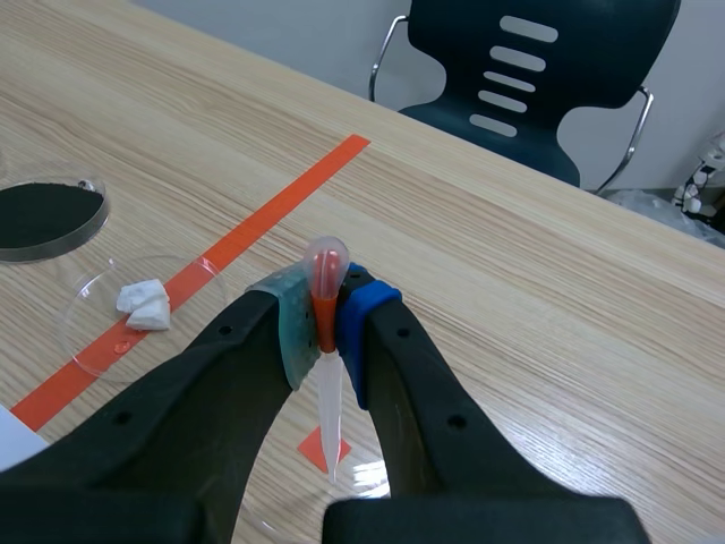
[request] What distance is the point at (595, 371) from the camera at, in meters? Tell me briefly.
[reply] The depth is 0.276 metres.
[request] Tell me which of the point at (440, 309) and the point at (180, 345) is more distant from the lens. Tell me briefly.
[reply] Looks like the point at (440, 309).
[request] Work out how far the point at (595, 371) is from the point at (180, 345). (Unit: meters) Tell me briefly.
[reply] Somewhere around 0.252 metres.
